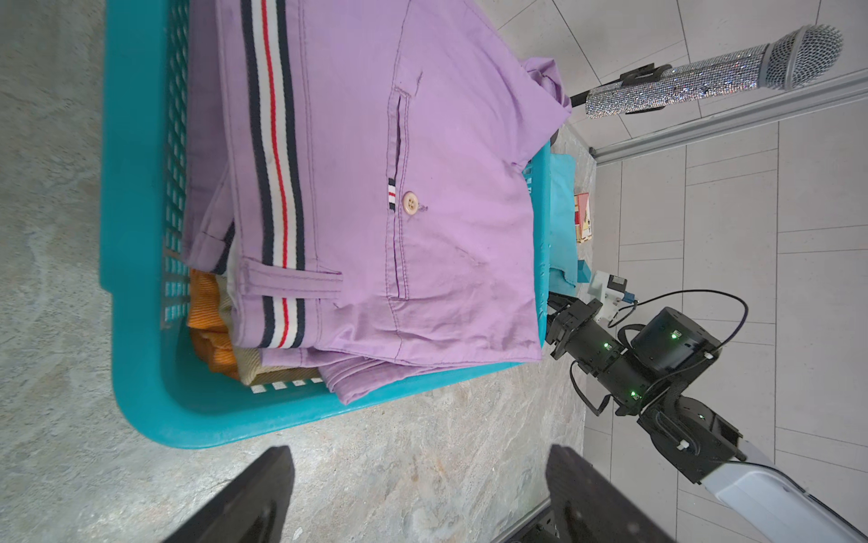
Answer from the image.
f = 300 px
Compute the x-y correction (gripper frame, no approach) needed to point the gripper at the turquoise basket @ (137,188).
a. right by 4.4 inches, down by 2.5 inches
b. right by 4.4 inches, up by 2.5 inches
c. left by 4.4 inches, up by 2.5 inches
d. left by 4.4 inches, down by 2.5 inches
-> c. left by 4.4 inches, up by 2.5 inches
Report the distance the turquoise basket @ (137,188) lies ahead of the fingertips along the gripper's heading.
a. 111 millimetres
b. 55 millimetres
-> b. 55 millimetres
